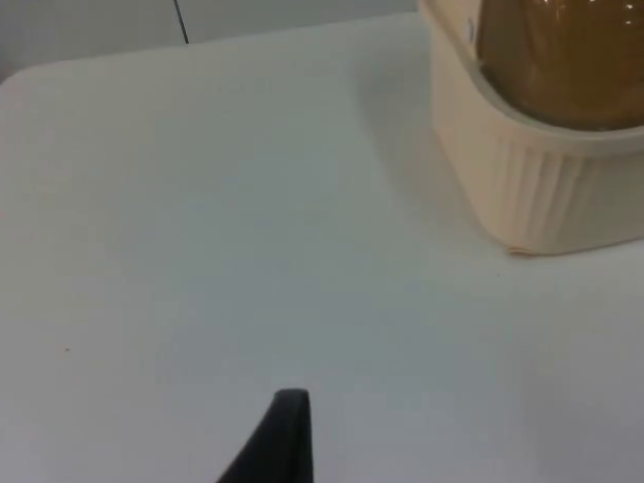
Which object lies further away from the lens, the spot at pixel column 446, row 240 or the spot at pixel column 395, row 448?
The spot at pixel column 446, row 240 lies farther out.
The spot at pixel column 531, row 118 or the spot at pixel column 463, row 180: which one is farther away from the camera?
The spot at pixel column 463, row 180, it's more distant.
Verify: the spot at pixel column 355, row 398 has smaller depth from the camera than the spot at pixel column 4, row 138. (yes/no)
Yes
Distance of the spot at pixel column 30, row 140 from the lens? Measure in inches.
It's about 25.4 inches away.
